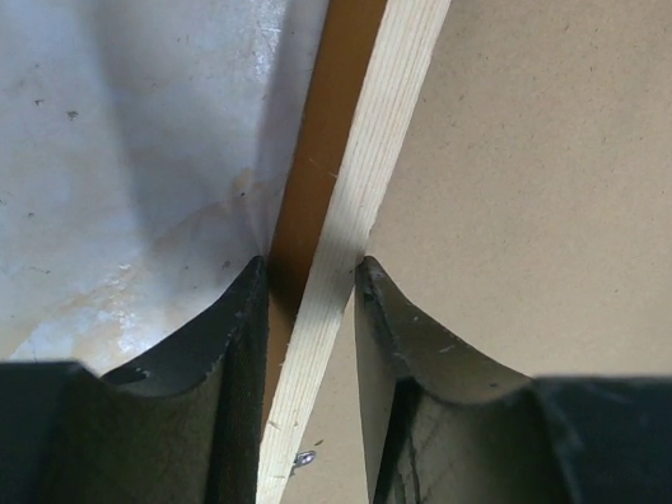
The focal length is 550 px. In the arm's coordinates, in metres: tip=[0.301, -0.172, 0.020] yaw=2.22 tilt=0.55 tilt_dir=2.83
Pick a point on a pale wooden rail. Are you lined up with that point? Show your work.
Pale wooden rail: pixel (388, 85)
Spot straight below the gripper: (313, 269)
Offset right in the picture ≈ 0.013 m
Offset up in the picture ≈ 0.053 m
Picture right, in the arm's axes = (cos(yaw), sin(yaw)) = (cos(2.22), sin(2.22)) = (-0.605, 0.797)
Picture up, in the arm's axes = (-sin(yaw), cos(yaw)) = (-0.797, -0.605)
Move = offset right * picture right + offset up * picture up = 0.013 * (-0.605, 0.797) + 0.053 * (-0.797, -0.605) = (-0.050, -0.022) m
Goal = tip + move = (0.301, -0.172) + (-0.050, -0.022) = (0.251, -0.194) m
Length of the move = sqrt((-0.050)^2 + (-0.022)^2) = 0.055 m
Lined up (within 0.02 m)? 0.055 >= 0.02, so no
